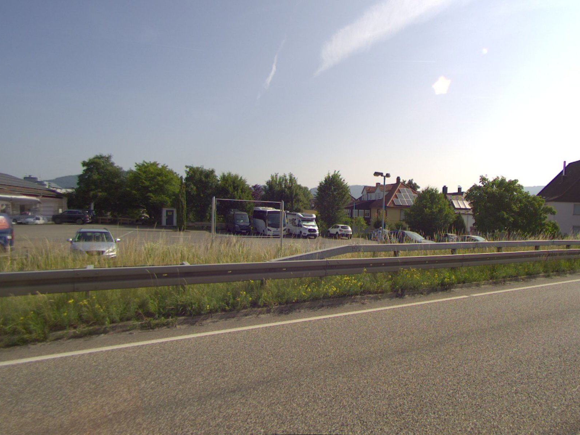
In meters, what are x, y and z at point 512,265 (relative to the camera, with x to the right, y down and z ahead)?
(6.20, 1.30, 9.57)

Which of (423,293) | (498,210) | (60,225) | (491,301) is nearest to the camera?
(491,301)

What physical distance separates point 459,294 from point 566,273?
5.49 m

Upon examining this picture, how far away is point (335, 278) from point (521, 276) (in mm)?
6093

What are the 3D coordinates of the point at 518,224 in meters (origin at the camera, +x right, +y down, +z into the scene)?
(16.63, 0.49, 24.99)

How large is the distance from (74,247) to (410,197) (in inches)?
1893

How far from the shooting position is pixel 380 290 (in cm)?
709

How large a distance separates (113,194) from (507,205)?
49694 millimetres

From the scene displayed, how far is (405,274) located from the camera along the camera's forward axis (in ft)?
24.1

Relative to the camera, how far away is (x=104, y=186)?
53.4 metres

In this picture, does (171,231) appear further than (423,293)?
Yes

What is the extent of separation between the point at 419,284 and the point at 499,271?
10.2ft

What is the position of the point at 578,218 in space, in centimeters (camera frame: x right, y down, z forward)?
(4098, 11, 4830)

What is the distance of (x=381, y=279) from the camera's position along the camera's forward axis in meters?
7.31

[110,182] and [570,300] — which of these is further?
[110,182]

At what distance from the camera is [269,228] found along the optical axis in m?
40.4

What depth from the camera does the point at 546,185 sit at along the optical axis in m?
55.1

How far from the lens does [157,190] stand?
51760 millimetres

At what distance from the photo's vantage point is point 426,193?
46.3 meters

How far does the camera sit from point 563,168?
180 ft

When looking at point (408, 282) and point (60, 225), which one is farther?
point (60, 225)

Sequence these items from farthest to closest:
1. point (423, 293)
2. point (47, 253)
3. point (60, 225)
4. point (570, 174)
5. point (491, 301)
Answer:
point (570, 174) > point (60, 225) > point (47, 253) > point (423, 293) > point (491, 301)

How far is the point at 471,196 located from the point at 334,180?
21.6 metres
